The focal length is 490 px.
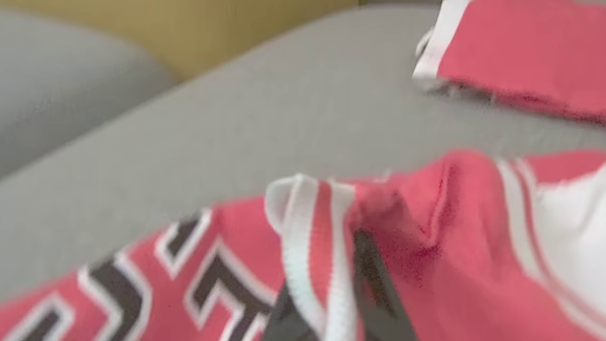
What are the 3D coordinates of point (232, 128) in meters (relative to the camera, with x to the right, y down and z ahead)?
(-0.041, -0.025, 0.296)

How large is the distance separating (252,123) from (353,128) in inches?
2.38

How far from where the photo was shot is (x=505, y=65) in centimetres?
28.6

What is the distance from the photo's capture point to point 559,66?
274 millimetres

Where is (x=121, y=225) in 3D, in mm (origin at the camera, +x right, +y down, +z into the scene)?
(-80, 25, 221)

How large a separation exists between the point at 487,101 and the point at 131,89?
1.131 ft

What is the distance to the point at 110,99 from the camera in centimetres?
47.5

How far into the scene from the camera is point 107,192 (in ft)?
0.806

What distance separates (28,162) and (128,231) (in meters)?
0.234

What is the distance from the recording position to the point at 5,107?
0.418 m

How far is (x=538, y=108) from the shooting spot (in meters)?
0.284

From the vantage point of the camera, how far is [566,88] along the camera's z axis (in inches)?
10.53

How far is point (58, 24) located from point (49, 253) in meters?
0.491

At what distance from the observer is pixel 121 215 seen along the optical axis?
0.228 metres

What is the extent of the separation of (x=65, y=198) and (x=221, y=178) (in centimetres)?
7.5

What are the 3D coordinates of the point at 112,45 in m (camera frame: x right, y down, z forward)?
(-0.207, -0.135, 0.558)

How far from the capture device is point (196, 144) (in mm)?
281

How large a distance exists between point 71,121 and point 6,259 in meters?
0.254
